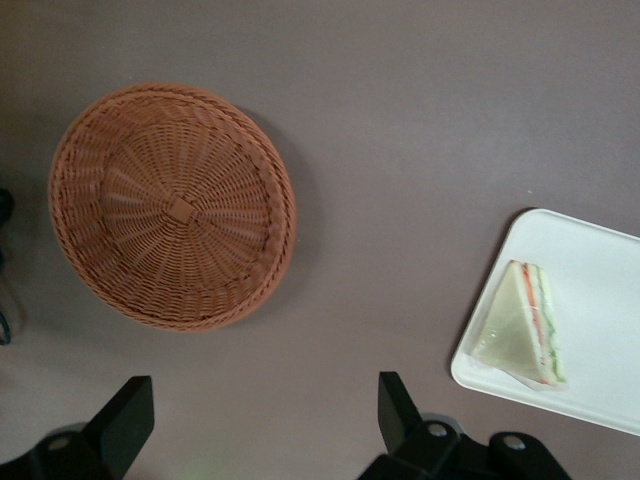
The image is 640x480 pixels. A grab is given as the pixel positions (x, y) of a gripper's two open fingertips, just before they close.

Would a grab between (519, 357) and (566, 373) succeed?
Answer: Yes

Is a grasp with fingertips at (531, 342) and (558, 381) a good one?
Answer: Yes

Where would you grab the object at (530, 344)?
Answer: [[527, 396], [561, 343]]

